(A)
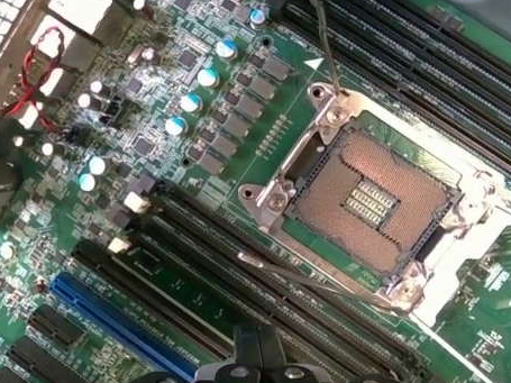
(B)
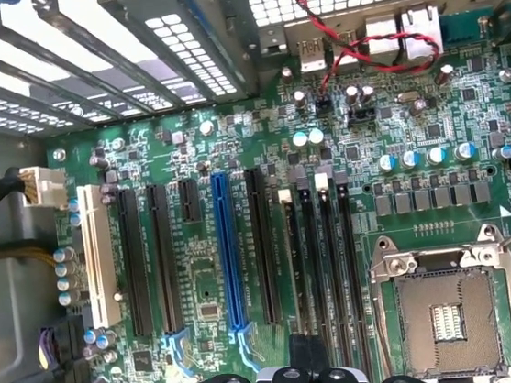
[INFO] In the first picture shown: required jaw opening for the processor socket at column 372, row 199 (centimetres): 8.7
